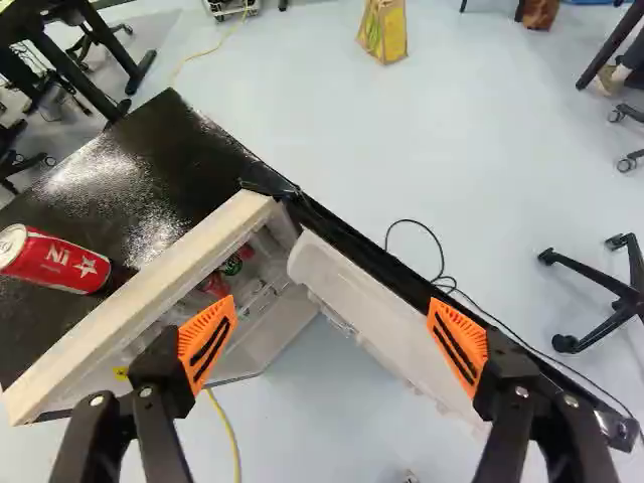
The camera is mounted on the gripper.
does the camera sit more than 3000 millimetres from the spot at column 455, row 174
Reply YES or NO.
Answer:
NO
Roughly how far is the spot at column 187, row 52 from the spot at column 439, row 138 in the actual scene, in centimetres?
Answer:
228.2 centimetres
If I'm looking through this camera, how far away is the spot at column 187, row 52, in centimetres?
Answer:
206.9 centimetres
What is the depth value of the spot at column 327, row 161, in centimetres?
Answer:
142.3 centimetres
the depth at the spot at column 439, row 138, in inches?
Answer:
55.8 inches
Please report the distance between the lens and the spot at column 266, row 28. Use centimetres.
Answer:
211.4 centimetres
